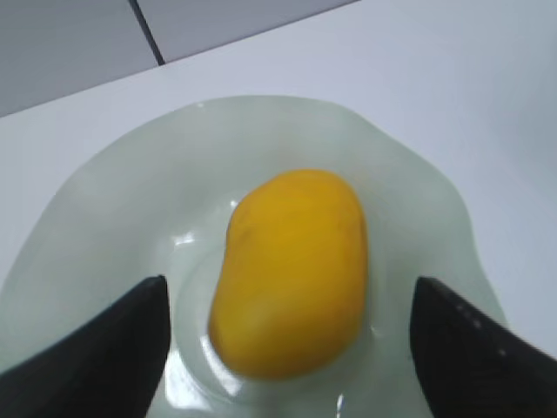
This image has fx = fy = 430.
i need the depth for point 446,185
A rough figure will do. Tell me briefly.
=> Point 446,185 is at a depth of 22 cm.
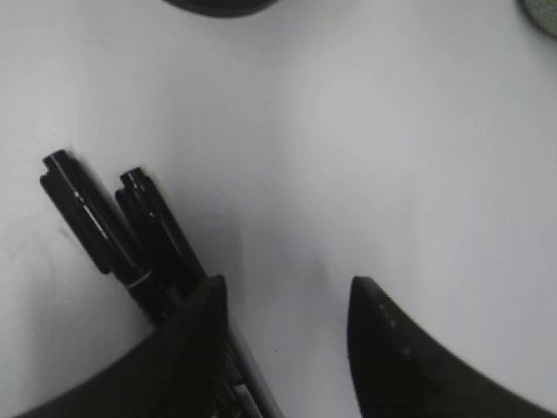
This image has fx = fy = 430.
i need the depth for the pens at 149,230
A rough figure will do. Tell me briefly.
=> The pens at 149,230 is at a depth of 15 cm.
